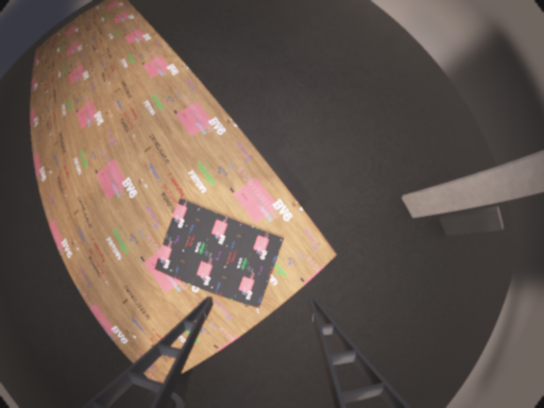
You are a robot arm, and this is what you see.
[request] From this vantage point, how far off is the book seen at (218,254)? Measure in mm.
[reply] 371 mm
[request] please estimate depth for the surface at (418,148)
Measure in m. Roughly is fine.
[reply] 1.62 m
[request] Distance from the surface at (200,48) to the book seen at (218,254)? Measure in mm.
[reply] 1781 mm
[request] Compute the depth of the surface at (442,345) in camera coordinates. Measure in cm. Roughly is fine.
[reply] 137 cm
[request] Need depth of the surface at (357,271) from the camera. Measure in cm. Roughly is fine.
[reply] 128 cm
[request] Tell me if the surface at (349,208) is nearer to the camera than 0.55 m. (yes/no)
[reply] No
